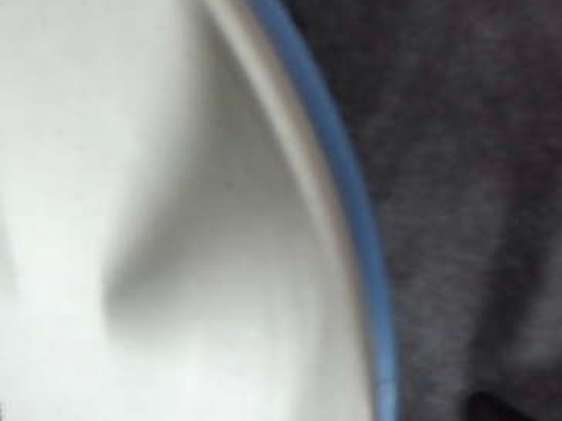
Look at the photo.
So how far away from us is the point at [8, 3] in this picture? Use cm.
about 13.1 cm

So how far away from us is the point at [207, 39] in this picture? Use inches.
about 4.5 in

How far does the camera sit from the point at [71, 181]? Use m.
about 0.141 m

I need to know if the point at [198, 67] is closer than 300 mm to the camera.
yes

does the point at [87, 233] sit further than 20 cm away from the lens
no

